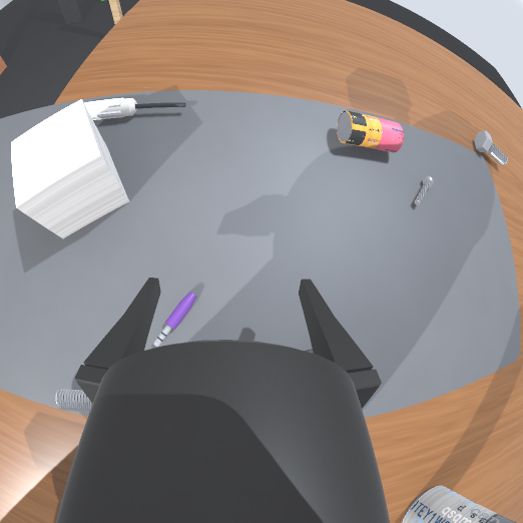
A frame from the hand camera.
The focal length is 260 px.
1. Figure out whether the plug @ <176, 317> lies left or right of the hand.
left
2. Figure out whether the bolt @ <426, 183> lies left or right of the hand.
right
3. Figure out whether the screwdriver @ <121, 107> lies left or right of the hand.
left
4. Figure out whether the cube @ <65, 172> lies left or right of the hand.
left
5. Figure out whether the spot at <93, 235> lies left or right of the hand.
left
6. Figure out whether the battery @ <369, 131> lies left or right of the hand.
right
